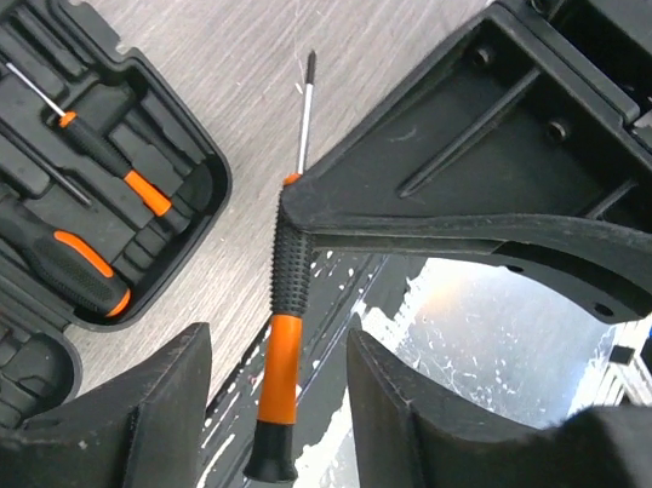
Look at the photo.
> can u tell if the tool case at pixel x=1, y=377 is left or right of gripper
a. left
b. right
a
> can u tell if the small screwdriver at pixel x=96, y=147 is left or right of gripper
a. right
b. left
b
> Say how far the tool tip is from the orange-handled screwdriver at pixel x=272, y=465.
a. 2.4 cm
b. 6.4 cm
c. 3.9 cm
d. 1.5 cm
c
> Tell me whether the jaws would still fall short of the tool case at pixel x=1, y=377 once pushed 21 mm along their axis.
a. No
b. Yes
b
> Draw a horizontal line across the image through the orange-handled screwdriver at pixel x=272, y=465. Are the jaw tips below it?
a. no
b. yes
a
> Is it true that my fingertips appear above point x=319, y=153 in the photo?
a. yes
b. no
b
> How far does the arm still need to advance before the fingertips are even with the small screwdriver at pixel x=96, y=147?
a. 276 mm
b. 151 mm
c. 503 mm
b
